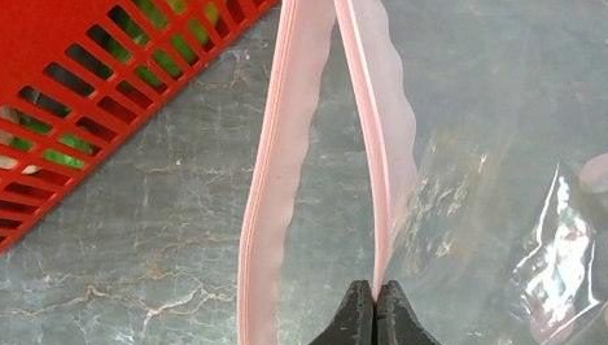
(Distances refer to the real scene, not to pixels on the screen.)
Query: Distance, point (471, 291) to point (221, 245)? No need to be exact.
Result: 17 cm
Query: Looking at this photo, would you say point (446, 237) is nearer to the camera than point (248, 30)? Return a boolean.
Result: true
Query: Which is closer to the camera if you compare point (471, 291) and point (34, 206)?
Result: point (471, 291)
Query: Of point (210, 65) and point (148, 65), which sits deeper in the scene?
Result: point (210, 65)
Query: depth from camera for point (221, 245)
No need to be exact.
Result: 38 cm
